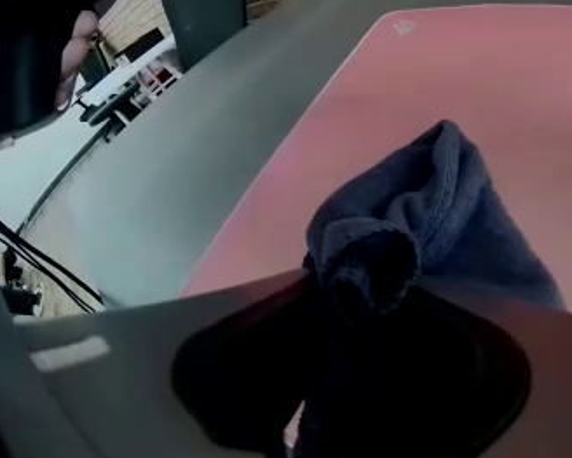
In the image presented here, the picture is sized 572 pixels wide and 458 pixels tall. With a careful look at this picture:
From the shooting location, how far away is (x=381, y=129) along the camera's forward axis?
179 millimetres

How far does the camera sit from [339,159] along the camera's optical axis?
0.612ft

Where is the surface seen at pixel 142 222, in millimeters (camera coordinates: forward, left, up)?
(277, 149, 1)

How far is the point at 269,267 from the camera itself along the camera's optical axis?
0.175m

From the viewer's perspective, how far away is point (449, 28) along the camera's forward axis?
7.62 inches

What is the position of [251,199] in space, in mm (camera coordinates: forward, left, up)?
(212, 27, 22)

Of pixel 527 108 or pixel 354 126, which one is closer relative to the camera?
pixel 527 108

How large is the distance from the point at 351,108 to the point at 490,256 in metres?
0.163

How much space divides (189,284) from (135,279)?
73 mm

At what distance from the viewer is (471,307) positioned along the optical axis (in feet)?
0.214

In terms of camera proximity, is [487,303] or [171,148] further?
[171,148]

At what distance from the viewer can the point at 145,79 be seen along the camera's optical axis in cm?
160.5

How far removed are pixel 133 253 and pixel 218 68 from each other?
1.158ft

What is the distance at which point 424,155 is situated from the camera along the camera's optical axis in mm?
121

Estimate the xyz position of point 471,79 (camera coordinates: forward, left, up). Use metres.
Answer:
(0.153, -0.149, 0.116)

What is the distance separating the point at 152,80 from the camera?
1.627m

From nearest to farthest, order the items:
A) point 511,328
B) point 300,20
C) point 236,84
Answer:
1. point 511,328
2. point 236,84
3. point 300,20

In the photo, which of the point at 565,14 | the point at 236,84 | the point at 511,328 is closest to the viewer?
the point at 511,328

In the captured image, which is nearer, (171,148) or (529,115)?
(529,115)

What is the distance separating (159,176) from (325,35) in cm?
30.0

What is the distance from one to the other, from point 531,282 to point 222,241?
19.6 centimetres

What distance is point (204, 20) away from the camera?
2.407 ft

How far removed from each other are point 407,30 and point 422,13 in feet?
0.187
